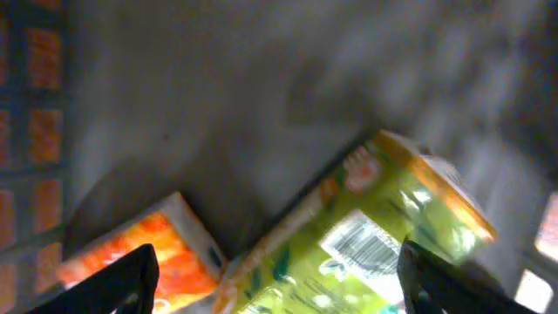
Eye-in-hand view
Q: Estimate the distance between the camera and the small orange packet located at (169, 228). Report lengths in inches. Round it.
A: 5 inches
Q: Is the closest approach of the TCP's axis to the small orange packet located at (169, 228) within 1.6 inches? Answer yes or no.
A: No
Q: In the camera's picture, would you move the gripper up or down to point at the green packet located at (318, 269)?
A: Down
Q: right shift needed to reach the green packet located at (318, 269)? Answer yes or no.
A: Yes
